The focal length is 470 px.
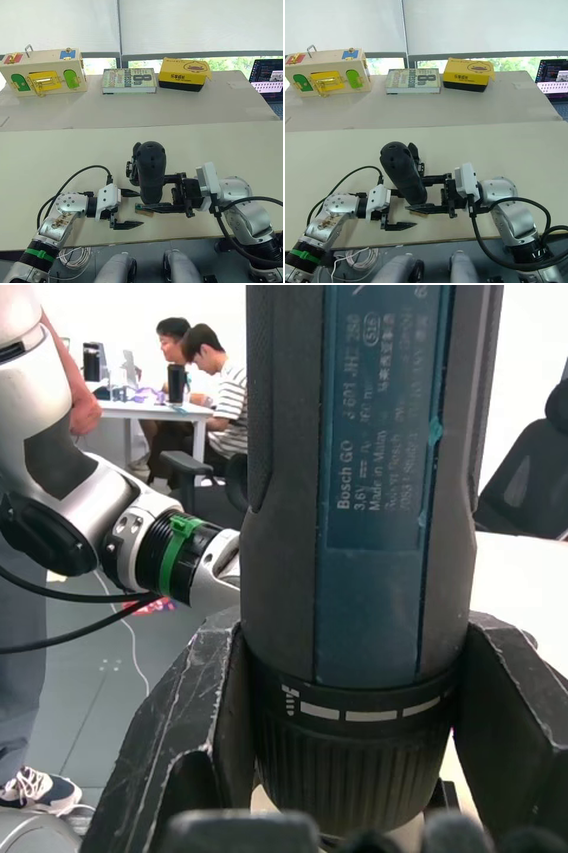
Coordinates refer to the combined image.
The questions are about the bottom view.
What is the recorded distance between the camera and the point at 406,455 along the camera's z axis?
0.06 meters

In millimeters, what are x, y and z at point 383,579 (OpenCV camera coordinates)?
(14, 1, 63)

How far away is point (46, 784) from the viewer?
3.254 ft

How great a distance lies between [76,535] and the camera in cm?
27.6

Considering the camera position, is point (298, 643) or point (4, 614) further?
point (4, 614)

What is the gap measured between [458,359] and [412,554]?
26 millimetres

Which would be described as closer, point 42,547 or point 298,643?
point 298,643

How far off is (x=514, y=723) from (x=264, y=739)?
1.61 inches

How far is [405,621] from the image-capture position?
0.07m

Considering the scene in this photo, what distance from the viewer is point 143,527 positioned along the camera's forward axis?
28.4cm

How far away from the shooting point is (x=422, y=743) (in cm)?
7.5

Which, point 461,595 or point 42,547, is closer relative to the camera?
point 461,595

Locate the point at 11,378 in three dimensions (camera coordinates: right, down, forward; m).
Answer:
(-0.131, -0.092, 0.232)

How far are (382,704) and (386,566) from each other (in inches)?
0.86

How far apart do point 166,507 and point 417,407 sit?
0.819 ft

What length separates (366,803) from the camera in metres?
0.08

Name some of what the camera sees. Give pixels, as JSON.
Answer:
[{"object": "desk", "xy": [150, 410]}]

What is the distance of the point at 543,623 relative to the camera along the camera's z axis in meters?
0.45
